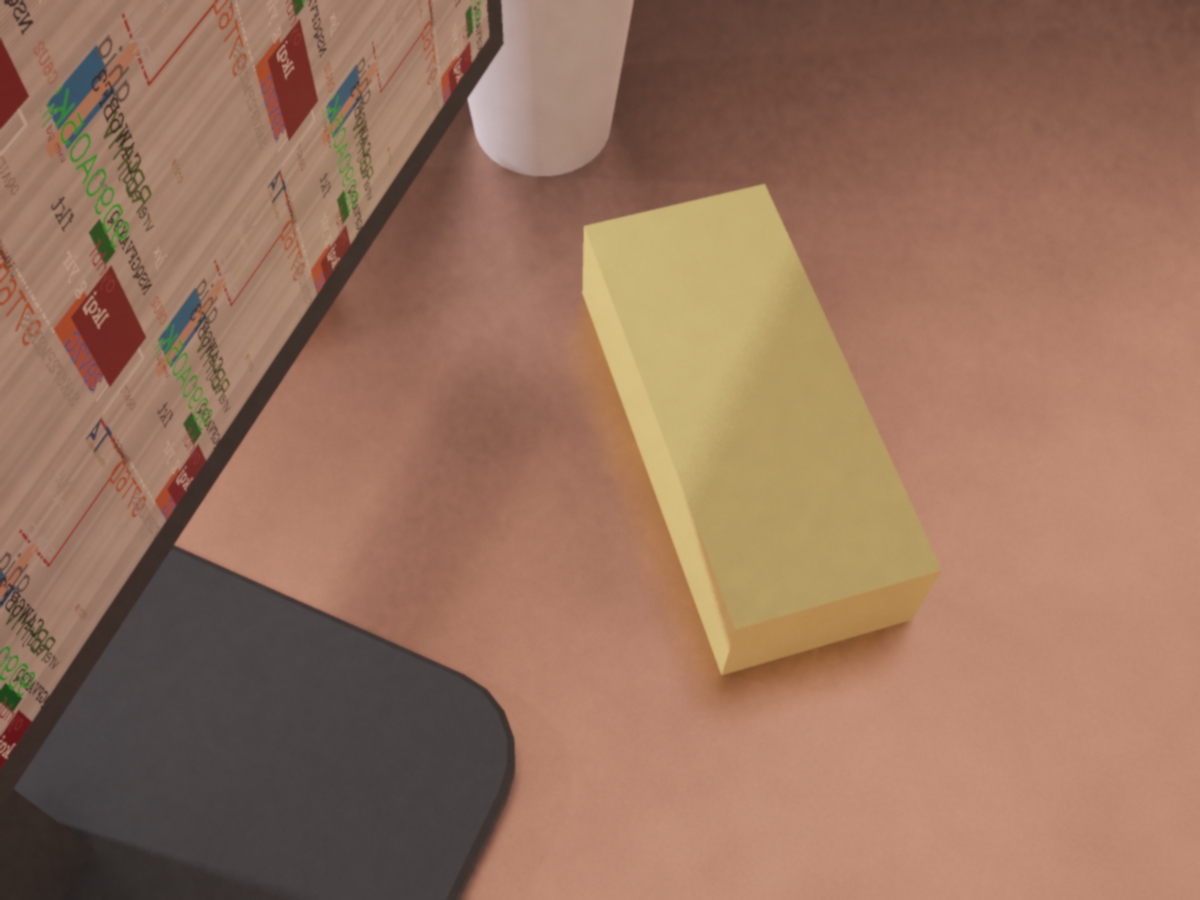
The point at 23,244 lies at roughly 219 mm from the camera.
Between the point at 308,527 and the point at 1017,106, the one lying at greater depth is the point at 1017,106.
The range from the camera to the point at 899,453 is 430 mm.
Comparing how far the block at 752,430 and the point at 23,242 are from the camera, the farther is the block at 752,430.
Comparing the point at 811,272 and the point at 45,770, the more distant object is the point at 811,272.
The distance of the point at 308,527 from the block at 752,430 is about 135 mm.
